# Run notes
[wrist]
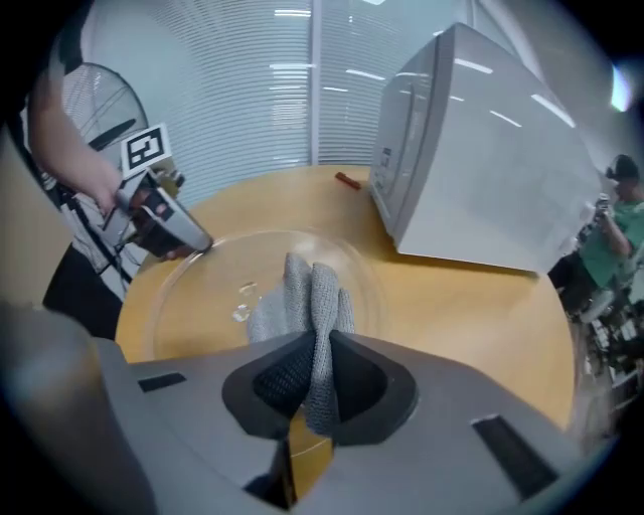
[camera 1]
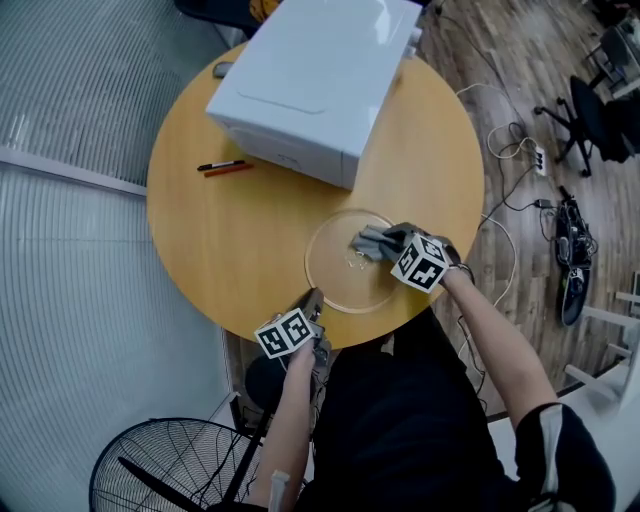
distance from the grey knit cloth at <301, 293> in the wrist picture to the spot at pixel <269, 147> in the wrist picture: 28.8 inches
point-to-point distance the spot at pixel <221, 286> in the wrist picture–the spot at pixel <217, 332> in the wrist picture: 2.2 inches
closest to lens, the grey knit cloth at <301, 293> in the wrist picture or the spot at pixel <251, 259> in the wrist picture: the grey knit cloth at <301, 293> in the wrist picture
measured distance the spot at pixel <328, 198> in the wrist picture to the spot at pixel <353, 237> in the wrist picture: 6.1 inches
